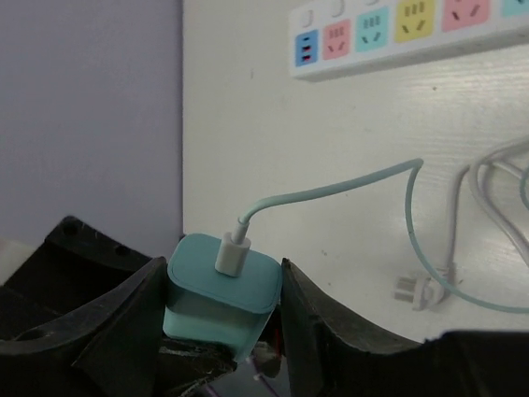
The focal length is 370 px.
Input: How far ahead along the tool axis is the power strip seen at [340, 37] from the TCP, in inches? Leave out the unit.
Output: 12
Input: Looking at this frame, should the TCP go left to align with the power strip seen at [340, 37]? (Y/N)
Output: N
